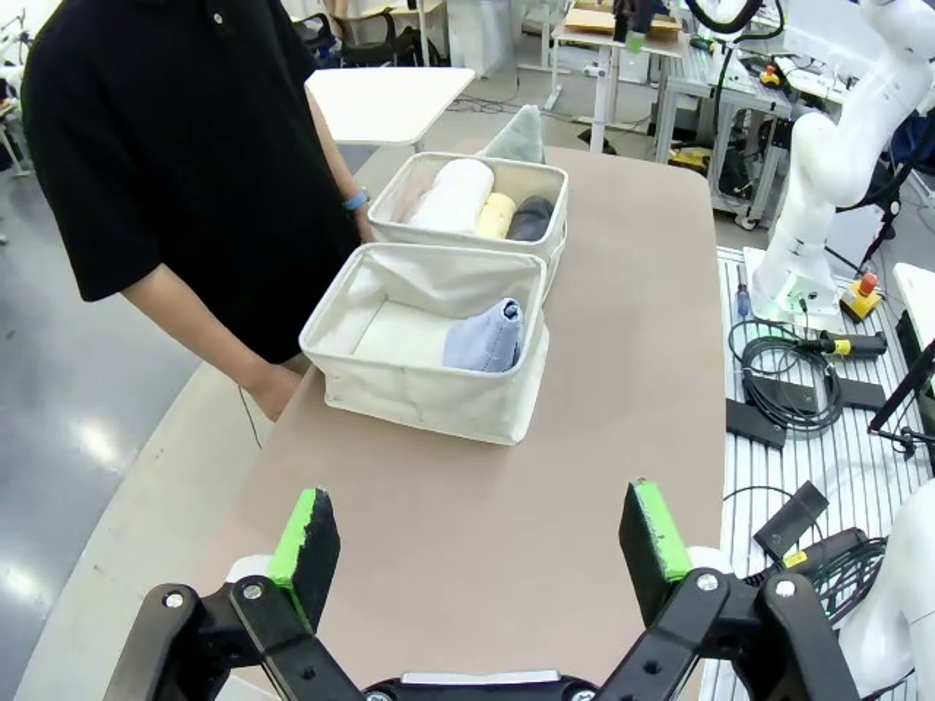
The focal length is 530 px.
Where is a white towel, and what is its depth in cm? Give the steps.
Location: (449, 208)
Opposite edges: (432, 186), (481, 210)
Size in the image = √((481 - 432)² + (210 - 186)²) = 55 px
Physical size ≈ 8.9 cm
Distance from the camera = focal length × physical size / size in the image = 530 × 8.9 / 55 = 85.8 cm
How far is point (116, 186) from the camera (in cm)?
55.1
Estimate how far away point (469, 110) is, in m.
3.991
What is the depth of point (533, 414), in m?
0.694
